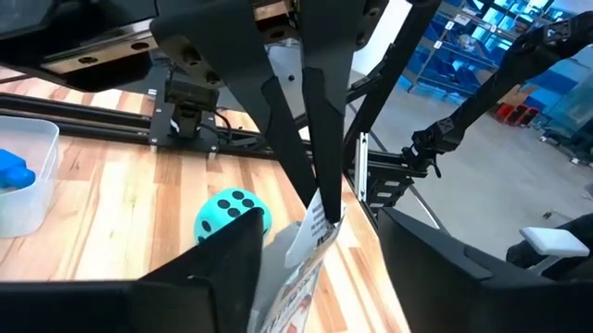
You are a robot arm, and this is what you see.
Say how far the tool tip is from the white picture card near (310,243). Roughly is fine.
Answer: Approx. 12 mm
